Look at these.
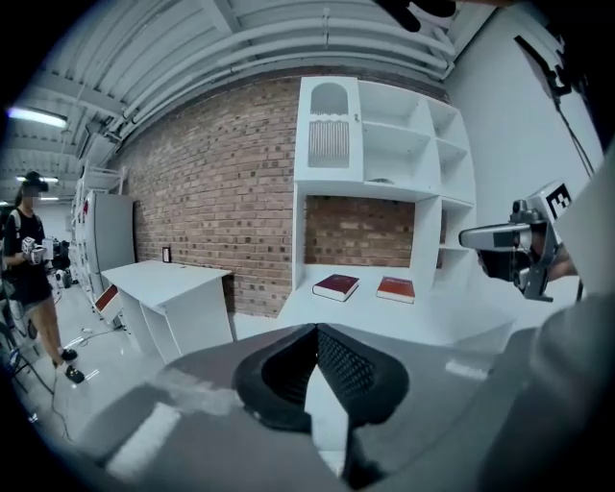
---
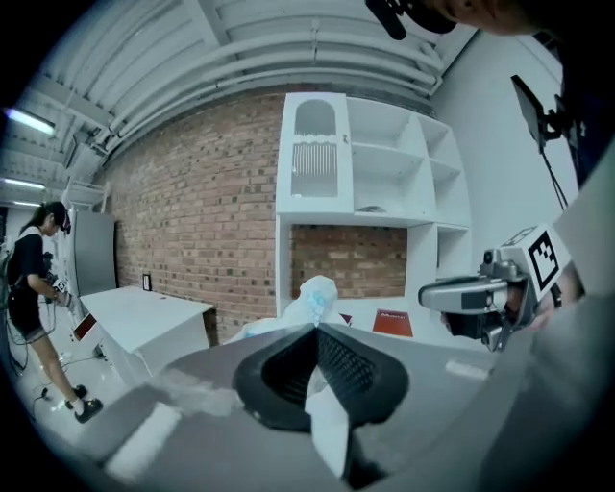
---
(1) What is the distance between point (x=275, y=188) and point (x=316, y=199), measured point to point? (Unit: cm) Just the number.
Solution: 42.5
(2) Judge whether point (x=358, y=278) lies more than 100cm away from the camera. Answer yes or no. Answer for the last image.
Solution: No
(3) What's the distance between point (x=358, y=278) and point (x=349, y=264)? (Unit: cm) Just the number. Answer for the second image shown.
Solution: 10.1
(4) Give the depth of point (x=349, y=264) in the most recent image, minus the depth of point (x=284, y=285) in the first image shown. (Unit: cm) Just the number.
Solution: -14.2
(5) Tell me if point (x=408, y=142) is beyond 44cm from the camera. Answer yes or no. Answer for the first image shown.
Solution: Yes
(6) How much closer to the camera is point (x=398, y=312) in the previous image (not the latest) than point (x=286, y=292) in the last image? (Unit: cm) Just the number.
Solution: 20.1
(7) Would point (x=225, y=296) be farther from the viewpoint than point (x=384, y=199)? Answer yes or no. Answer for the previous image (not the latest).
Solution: Yes
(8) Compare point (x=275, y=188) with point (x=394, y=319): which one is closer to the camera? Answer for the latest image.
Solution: point (x=394, y=319)
